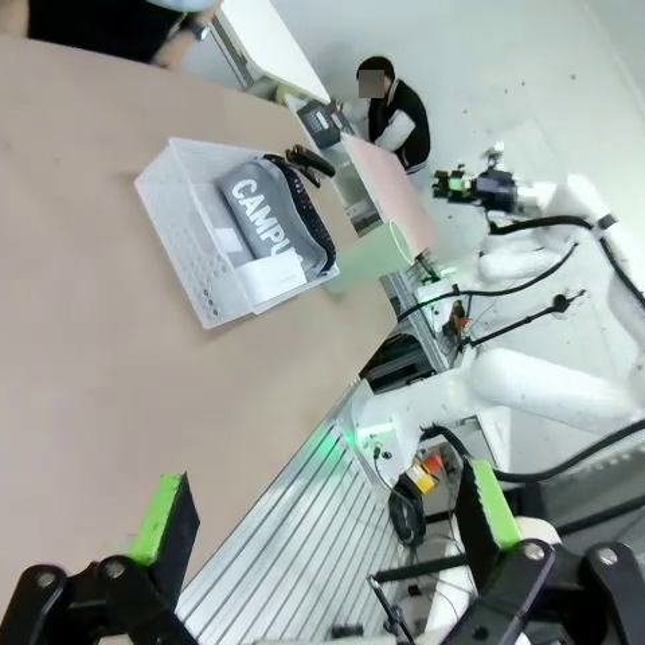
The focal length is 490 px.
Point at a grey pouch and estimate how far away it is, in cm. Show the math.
Pixel: (276, 214)
Opposite edges: (248, 162), (310, 280)
Apparent span = √((310 - 248)² + (280 - 162)²) = 133 px
Real span ≈ 18.9 cm
Depth = focal length · real span / apparent span = 490 · 18.9 / 133 = 69.6 cm
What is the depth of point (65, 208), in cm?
43.0
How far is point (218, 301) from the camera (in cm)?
51.9
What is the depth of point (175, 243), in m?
0.525
